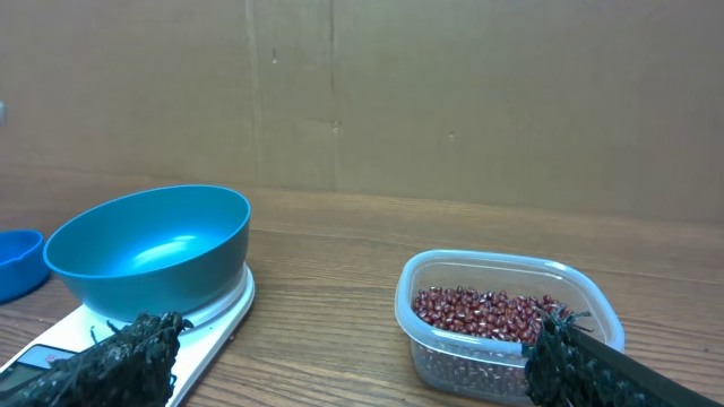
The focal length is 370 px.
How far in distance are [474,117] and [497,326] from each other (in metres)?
0.365

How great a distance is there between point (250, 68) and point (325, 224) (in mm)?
297

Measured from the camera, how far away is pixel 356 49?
22.37 inches

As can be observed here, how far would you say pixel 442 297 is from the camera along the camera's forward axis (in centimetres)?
32.8

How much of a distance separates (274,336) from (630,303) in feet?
1.215

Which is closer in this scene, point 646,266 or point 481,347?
point 481,347

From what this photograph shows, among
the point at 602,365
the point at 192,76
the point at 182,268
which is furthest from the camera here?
the point at 192,76

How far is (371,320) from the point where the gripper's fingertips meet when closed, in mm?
284

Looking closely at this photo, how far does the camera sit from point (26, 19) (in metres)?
0.664

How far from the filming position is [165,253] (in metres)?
0.397

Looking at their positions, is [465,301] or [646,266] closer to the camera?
[465,301]

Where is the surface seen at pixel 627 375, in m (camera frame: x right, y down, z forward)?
(0.049, 0.032, 0.066)

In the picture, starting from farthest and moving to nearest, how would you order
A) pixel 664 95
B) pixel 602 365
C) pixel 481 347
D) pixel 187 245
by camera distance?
pixel 664 95, pixel 187 245, pixel 481 347, pixel 602 365

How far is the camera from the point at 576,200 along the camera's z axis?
581 millimetres

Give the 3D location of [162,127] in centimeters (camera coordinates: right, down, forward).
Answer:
(-37.2, -14.1, 69.2)

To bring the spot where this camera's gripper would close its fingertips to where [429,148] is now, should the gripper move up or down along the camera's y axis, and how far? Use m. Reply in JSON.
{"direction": "up", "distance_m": 0.121}

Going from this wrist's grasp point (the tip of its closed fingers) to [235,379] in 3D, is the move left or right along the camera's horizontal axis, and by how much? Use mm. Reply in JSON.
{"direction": "left", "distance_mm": 102}

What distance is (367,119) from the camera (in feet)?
1.985

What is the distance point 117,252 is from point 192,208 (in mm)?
85

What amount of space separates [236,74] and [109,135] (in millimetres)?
316

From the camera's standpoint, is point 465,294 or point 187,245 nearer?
point 465,294

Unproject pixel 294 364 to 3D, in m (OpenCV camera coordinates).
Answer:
(-0.056, 0.142, 0.318)

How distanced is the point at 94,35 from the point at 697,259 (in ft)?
3.251

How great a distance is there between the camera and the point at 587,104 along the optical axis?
1.727ft

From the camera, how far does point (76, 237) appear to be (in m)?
0.338

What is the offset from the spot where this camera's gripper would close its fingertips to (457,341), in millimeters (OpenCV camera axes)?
(67, 59, 151)

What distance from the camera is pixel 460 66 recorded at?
54.5cm
